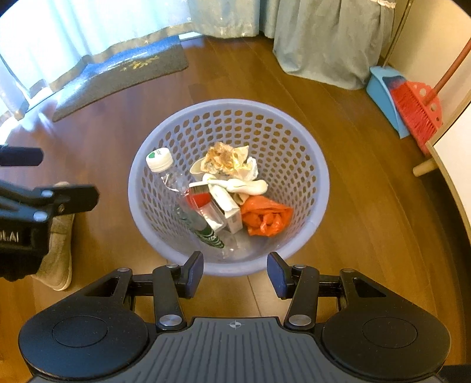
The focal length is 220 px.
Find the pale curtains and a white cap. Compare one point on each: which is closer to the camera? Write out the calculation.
Pale curtains: at (324, 38), depth ≈ 50.7 cm
White cap: at (165, 168), depth ≈ 26.7 cm
Comparison: 26.7 < 50.7
Closer to the camera: white cap
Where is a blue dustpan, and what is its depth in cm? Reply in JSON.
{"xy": [383, 94], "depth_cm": 52.2}
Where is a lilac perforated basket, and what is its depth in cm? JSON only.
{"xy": [230, 105], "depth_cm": 30.5}
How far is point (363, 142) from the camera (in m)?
0.500
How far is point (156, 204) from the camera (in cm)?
29.7
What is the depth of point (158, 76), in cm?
63.0
